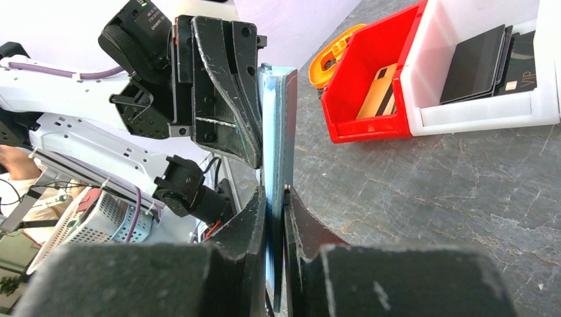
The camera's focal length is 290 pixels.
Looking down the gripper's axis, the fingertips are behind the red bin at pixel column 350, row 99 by 0.259 m.
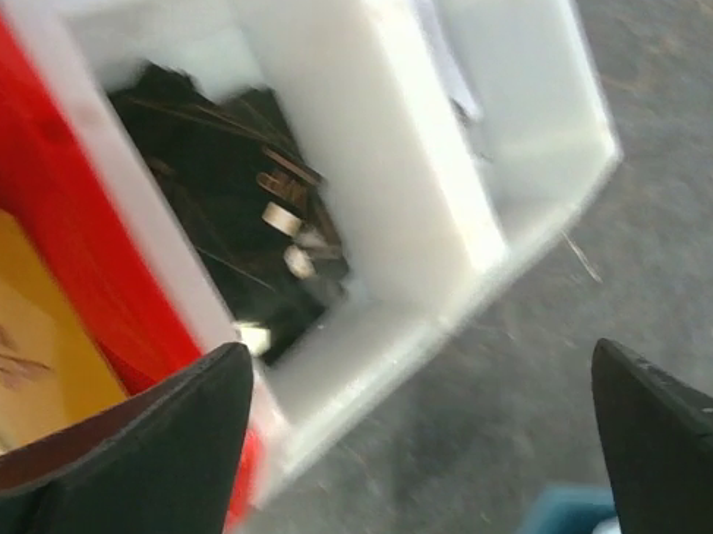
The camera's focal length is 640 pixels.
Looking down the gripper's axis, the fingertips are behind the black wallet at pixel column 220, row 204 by 0.103 m.
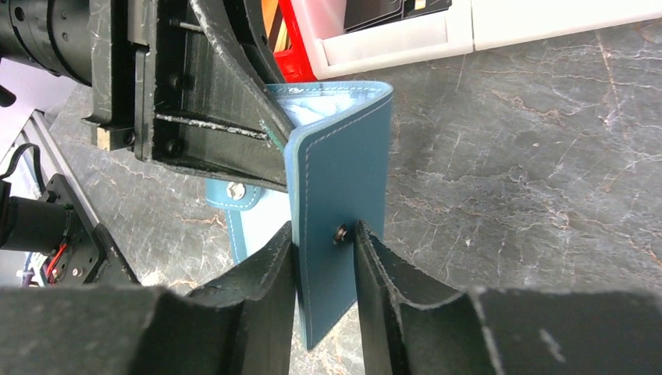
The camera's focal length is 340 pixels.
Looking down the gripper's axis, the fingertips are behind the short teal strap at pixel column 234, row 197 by 0.024 m.
